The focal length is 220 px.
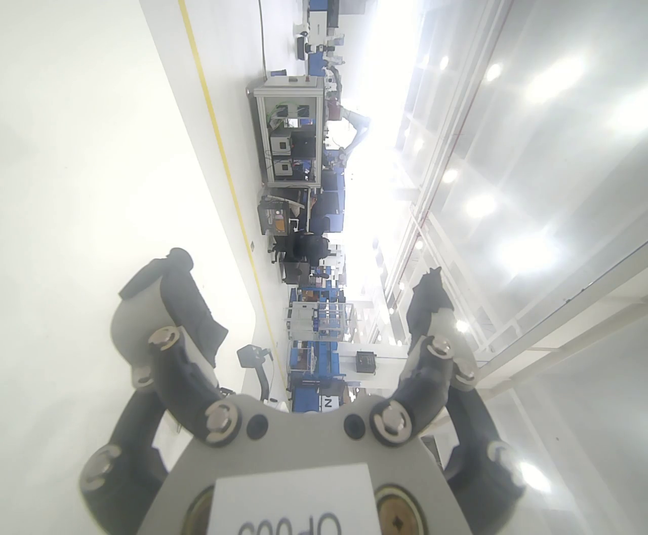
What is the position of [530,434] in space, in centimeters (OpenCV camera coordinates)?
(417.2, 321.5, 430.9)

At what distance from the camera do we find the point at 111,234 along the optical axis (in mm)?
288

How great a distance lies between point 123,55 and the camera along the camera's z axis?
11.84 inches

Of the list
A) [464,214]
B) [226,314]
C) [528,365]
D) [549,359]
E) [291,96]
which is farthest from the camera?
[464,214]

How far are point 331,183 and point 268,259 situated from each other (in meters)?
1.660

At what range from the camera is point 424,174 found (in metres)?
6.956

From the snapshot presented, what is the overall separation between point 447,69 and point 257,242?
23.552 ft

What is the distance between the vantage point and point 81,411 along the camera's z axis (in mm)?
255

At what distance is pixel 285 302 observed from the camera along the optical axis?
573.0cm

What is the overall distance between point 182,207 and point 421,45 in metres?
9.017

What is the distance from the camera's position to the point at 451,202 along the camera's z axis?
252.89 inches

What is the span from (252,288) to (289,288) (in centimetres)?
328.4

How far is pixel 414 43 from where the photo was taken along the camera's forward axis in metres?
6.238

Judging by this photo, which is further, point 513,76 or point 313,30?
point 313,30

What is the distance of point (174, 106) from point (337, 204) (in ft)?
11.505

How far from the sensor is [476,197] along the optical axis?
561.6 cm

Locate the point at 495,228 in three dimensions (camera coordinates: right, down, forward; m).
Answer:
(4.188, -0.841, 5.150)

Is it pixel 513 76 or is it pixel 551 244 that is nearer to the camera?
pixel 551 244

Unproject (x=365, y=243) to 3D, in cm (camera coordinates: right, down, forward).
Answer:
(179.6, -73.8, 746.6)

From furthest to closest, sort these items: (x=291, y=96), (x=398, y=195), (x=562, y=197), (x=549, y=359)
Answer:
1. (x=398, y=195)
2. (x=549, y=359)
3. (x=562, y=197)
4. (x=291, y=96)

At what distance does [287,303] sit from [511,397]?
534.4 centimetres

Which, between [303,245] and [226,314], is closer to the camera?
[226,314]

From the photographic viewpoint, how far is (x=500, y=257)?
5.074 metres
